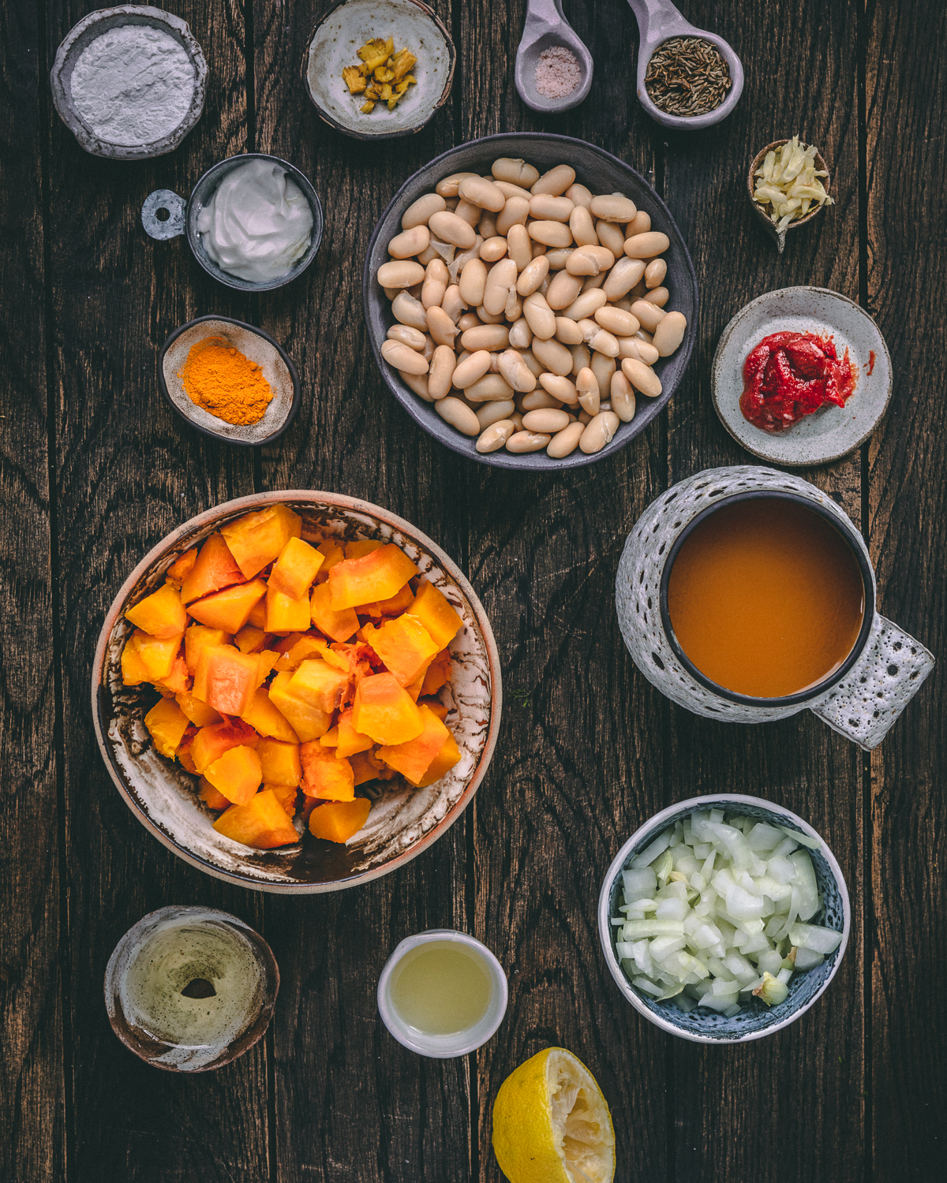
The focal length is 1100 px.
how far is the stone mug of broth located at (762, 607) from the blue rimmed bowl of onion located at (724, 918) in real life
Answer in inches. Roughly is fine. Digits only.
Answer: 6
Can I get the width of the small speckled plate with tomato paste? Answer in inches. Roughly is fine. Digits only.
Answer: 3
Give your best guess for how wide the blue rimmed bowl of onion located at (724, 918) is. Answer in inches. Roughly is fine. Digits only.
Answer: 4
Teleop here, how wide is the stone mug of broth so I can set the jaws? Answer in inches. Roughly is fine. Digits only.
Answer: 4
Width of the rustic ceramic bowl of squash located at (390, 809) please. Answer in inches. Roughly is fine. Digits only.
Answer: 7
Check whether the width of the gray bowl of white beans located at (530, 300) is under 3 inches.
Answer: no
